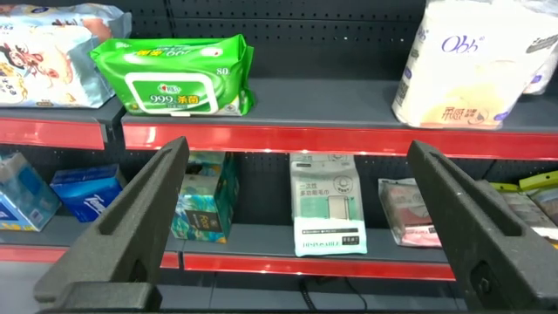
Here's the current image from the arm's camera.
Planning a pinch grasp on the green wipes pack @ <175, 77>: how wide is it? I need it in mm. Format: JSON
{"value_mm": 104}
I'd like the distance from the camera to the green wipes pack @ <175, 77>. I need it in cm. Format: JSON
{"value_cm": 36.7}
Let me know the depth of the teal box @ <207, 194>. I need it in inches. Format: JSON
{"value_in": 22.9}
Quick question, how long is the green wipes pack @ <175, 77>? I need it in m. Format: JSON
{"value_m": 0.183}
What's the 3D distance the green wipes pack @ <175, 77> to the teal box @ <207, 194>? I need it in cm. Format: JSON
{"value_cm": 27.7}
